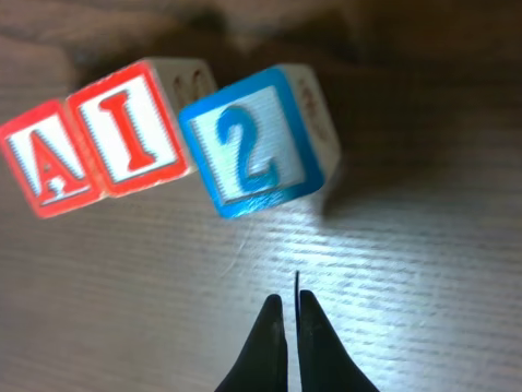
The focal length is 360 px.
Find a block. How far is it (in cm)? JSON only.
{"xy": [258, 129], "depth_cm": 8.1}
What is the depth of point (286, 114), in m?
0.08
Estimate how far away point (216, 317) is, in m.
0.14
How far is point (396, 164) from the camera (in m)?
0.10
